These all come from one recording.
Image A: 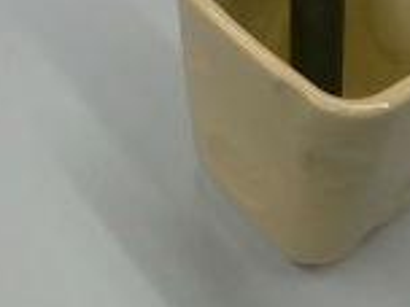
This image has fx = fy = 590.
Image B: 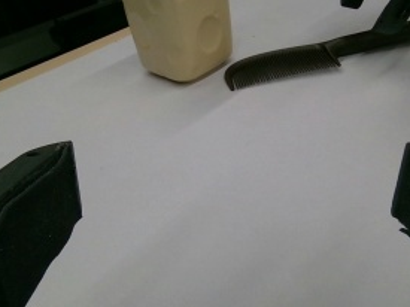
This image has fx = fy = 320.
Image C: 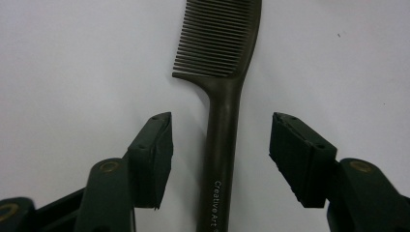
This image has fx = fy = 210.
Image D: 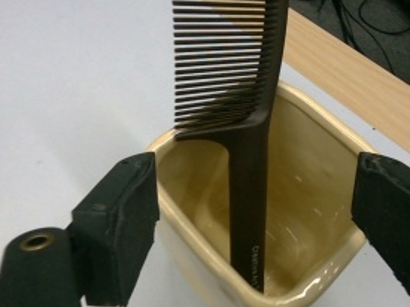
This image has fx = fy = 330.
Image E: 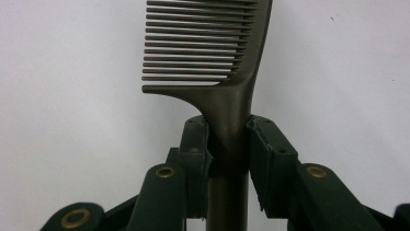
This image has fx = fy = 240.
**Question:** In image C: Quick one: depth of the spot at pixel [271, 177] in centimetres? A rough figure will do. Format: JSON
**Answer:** {"result_cm": 14}

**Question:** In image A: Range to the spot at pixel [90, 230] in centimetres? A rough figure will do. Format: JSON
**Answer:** {"result_cm": 25}

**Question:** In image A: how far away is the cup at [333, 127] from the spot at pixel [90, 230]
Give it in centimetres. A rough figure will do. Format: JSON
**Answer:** {"result_cm": 14}

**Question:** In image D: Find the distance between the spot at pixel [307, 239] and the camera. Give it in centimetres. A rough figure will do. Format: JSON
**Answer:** {"result_cm": 19}

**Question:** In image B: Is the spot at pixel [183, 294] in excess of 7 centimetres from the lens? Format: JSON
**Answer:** {"result": true}

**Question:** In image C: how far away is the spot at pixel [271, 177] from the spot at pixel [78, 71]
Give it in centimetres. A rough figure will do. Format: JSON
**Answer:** {"result_cm": 14}

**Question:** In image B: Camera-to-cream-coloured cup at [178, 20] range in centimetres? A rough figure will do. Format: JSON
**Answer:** {"result_cm": 28}

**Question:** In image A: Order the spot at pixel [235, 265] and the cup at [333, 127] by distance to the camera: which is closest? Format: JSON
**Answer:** {"result": "cup at [333, 127]"}

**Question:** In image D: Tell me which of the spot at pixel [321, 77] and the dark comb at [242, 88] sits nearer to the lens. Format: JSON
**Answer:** {"result": "dark comb at [242, 88]"}

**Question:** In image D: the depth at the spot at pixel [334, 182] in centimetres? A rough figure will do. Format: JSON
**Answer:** {"result_cm": 15}

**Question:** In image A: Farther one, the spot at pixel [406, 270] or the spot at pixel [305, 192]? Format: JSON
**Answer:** {"result": "spot at pixel [406, 270]"}

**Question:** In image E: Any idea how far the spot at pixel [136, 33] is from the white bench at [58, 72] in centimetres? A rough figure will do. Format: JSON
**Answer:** {"result_cm": 6}

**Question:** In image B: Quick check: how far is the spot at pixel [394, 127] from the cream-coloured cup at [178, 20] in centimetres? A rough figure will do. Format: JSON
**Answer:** {"result_cm": 20}

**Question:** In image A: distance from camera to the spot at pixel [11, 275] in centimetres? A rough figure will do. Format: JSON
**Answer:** {"result_cm": 24}

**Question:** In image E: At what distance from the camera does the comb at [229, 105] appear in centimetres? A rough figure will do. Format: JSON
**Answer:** {"result_cm": 9}

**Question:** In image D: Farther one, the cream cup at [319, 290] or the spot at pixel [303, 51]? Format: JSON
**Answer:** {"result": "spot at pixel [303, 51]"}

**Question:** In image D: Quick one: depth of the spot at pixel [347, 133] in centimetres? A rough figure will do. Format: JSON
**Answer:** {"result_cm": 13}

